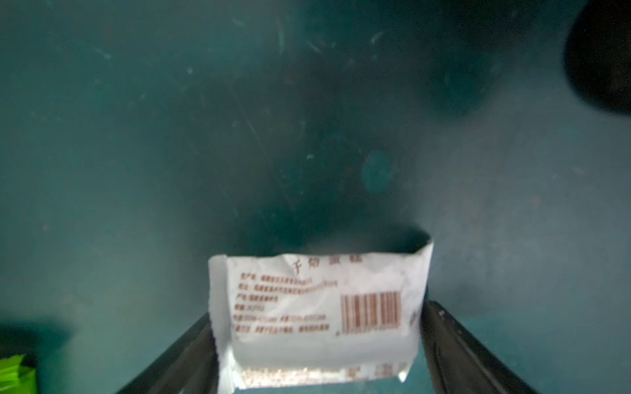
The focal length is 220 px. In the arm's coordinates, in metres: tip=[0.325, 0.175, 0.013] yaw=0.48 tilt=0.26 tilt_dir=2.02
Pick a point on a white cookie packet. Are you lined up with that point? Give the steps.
White cookie packet: at (318, 307)
Where the gripper would land: (320, 319)
Gap right in the picture: about -0.001 m
Gap up in the picture: about 0.013 m
Picture right, in the arm's axes = (cos(yaw), sin(yaw)) = (cos(0.48), sin(0.48)) = (0.887, 0.462)
Picture up, in the arm's axes = (-sin(yaw), cos(yaw)) = (-0.462, 0.887)
Move = gap right * picture right + gap up * picture up = -0.001 * (0.887, 0.462) + 0.013 * (-0.462, 0.887) = (-0.007, 0.011) m
Goal = tip + move = (0.325, 0.175) + (-0.007, 0.011) = (0.318, 0.186) m
Distance to move = sqrt((-0.007)^2 + 0.011^2) = 0.013 m
Lined up (within 0.02 m)? 0.013 < 0.02, so yes
